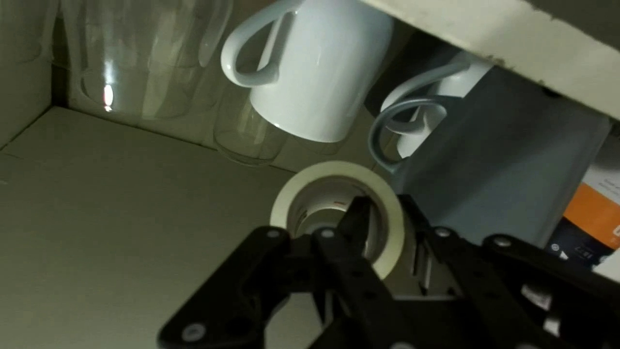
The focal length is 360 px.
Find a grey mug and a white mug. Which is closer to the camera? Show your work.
Grey mug: pixel (489, 160), depth ≈ 18.2 cm
White mug: pixel (322, 72), depth ≈ 23.0 cm
Depths: 18.2 < 23.0
Closer: grey mug
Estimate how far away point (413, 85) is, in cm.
24.0
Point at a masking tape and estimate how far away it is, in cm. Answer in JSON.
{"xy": [334, 170], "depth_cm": 16.8}
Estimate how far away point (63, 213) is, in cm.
31.6
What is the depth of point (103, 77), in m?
0.20
